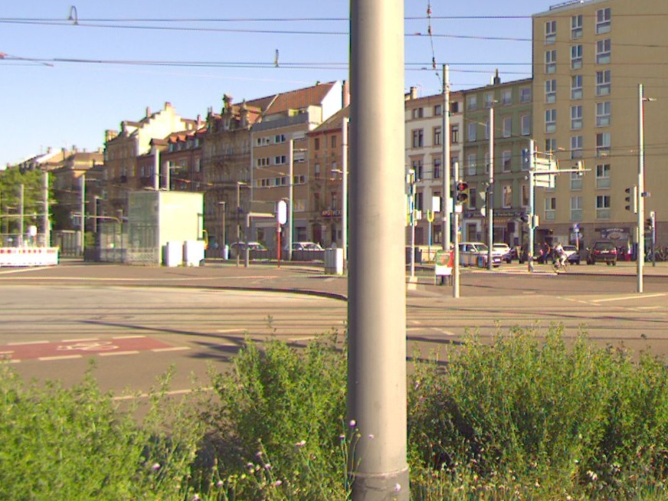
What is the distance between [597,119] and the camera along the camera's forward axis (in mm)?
64586

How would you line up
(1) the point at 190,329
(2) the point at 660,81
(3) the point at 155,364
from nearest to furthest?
1. (3) the point at 155,364
2. (1) the point at 190,329
3. (2) the point at 660,81

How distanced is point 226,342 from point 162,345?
0.87 m

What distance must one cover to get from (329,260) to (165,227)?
13.5 meters

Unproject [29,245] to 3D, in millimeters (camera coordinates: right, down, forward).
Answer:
(-17916, -325, 50076)

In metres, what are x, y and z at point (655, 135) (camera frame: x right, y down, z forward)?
(27.00, -9.41, 59.94)

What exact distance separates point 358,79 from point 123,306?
49.2 ft

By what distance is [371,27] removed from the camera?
3561 mm

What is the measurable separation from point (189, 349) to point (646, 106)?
5881 centimetres

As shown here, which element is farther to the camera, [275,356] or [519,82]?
[519,82]

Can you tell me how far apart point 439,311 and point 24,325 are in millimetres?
7390

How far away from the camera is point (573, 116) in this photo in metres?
67.0

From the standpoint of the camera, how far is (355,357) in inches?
381

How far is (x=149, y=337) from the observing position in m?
12.1

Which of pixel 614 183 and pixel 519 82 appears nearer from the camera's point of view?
pixel 614 183

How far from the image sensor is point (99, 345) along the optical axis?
440 inches

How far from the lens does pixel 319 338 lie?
4797 mm

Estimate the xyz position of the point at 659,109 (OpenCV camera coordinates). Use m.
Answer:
(27.31, -11.39, 59.56)

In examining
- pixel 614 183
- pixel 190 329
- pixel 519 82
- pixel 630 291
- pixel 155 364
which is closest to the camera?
pixel 155 364

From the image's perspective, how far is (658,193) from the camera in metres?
59.8

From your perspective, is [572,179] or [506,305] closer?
[506,305]

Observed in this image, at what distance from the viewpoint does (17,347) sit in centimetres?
1129

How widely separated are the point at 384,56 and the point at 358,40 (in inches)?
6.3
